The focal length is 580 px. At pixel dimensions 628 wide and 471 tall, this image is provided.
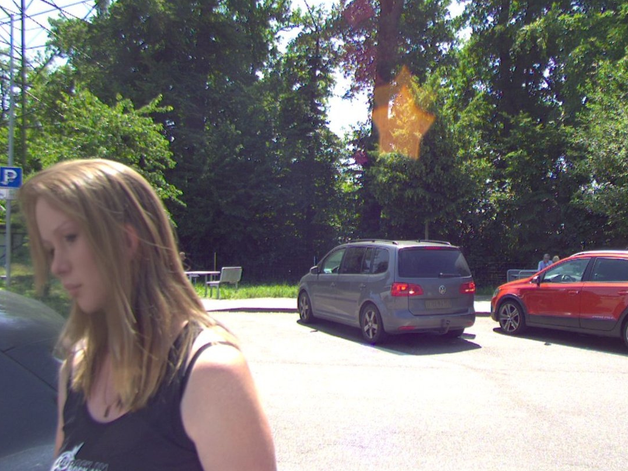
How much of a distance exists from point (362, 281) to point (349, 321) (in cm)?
88

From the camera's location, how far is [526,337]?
30.9 feet

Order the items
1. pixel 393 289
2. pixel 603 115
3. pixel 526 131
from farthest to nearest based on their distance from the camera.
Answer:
1. pixel 526 131
2. pixel 603 115
3. pixel 393 289

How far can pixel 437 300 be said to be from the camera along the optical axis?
346 inches

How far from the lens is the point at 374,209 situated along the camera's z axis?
27.3 meters

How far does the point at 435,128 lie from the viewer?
1856cm

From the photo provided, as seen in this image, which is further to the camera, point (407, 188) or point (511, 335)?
point (407, 188)

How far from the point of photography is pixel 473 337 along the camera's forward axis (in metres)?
9.56

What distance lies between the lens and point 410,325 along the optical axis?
8.57 m

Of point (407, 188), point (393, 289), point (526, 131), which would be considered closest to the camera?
point (393, 289)

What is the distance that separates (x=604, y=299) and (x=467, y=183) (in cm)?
933

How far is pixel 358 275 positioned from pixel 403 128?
10.1 m

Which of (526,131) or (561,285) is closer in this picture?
(561,285)

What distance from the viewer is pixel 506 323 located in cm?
1016

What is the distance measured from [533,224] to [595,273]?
52.2 feet

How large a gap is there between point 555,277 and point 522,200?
1509 centimetres

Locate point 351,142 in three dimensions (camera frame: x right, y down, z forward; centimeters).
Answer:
(184, -414, 2670)

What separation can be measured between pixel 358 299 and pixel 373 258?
734mm

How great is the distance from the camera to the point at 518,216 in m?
24.0

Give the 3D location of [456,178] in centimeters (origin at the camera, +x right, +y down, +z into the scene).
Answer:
(447, -171, 1763)

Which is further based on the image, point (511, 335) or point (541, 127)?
point (541, 127)

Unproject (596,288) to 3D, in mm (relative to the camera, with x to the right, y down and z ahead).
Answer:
(4397, 779, 8609)

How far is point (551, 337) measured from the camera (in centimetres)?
944
